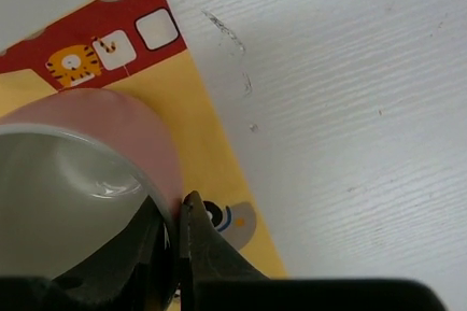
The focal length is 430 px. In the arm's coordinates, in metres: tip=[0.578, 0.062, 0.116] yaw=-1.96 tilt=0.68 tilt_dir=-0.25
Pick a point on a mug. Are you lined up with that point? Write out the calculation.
Mug: pixel (27, 191)
Spot straight below the gripper: (197, 151)
Offset right in the picture ~ -0.069 m
Offset up in the picture ~ -0.007 m
Picture right, in the arm's axes = (cos(yaw), sin(yaw)) = (cos(-1.96), sin(-1.96)) = (-0.379, -0.925)
Picture up, in the arm's axes = (-sin(yaw), cos(yaw)) = (0.925, -0.379)
Move = offset right * picture right + offset up * picture up = -0.069 * (-0.379, -0.925) + (-0.007) * (0.925, -0.379) = (0.020, 0.066) m
New position = tip + move = (0.578, 0.062) + (0.020, 0.066) = (0.598, 0.128) m
Length of the move = sqrt(0.020**2 + 0.066**2) = 0.069 m
Lined up (within 0.02 m)? 0.069 >= 0.02, so no
